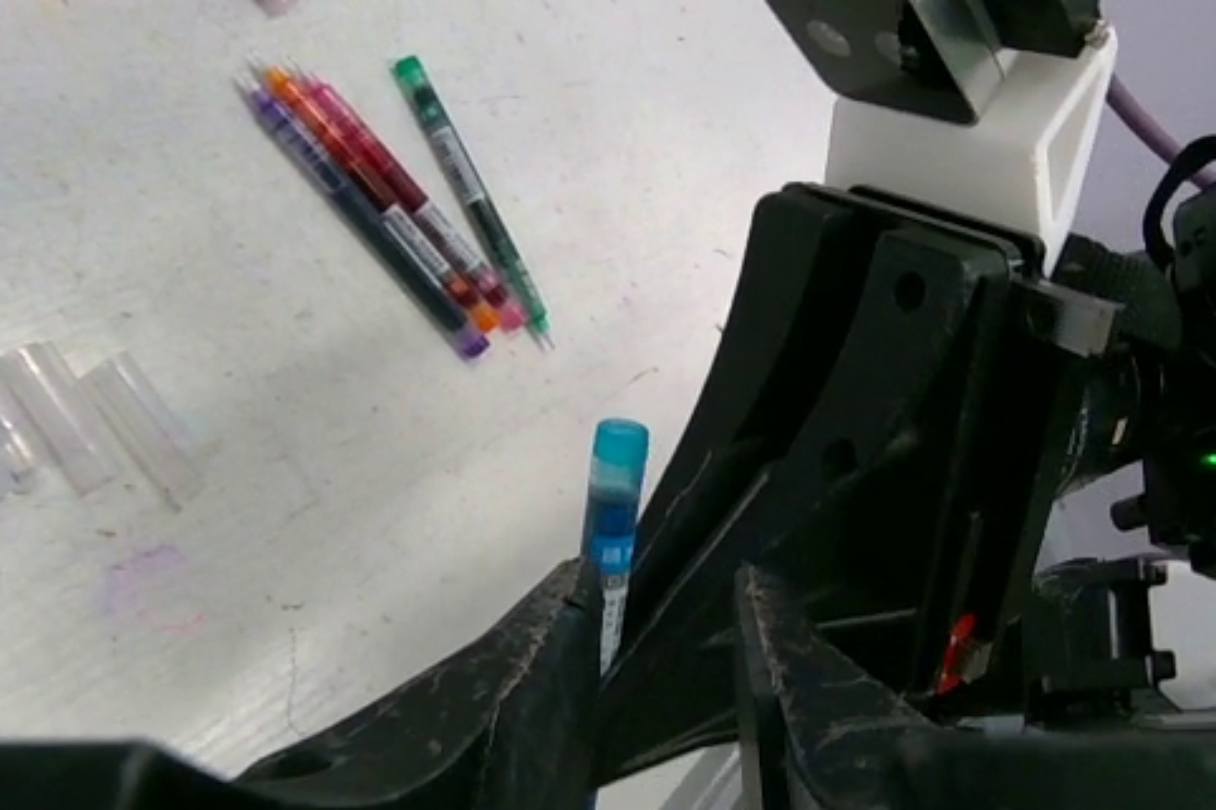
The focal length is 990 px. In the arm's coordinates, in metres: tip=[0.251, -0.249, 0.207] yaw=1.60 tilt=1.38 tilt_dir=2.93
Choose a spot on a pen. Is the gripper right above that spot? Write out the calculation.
Pen: pixel (409, 74)
Where the gripper would land: (130, 705)
Error right in the picture ~ 0.045 m
Error up in the picture ~ 0.242 m
Picture right, in the arm's axes = (cos(yaw), sin(yaw)) = (cos(1.60), sin(1.60)) = (-0.029, 1.000)
Picture up, in the arm's axes = (-sin(yaw), cos(yaw)) = (-1.000, -0.029)
Move = error right * picture right + error up * picture up = 0.045 * (-0.029, 1.000) + 0.242 * (-1.000, -0.029) = (-0.243, 0.038) m
Target = tip + move = (0.251, -0.249) + (-0.243, 0.038) = (0.008, -0.211) m
Length of the move = sqrt((-0.243)**2 + 0.038**2) = 0.246 m
Lined up (within 0.02 m)? 0.246 >= 0.02, so no
